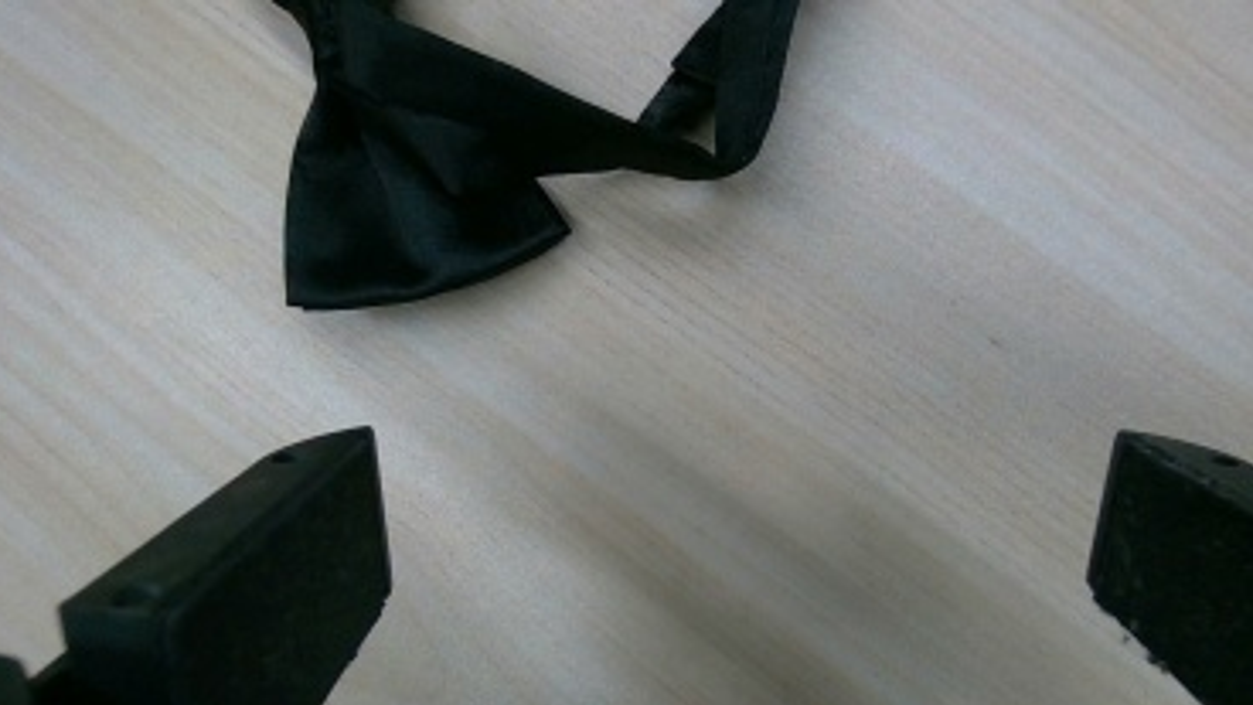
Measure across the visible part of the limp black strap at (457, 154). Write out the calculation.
Physical size ≈ 7.7 cm
Opposite edges: (294, 154), (754, 154)
Size in pixels = 754 - 294 = 460 px
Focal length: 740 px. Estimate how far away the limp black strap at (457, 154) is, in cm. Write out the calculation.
Distance from the camera = focal length · physical size / size in pixels = 740 · 7.7 / 460 = 12.4 cm
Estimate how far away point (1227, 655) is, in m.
0.074
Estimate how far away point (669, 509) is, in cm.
13.5
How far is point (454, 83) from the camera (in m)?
0.107
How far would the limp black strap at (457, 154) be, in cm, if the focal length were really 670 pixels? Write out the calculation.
Distance from the camera = focal length · physical size / size in pixels = 670 · 7.7 / 460 = 11.2 cm
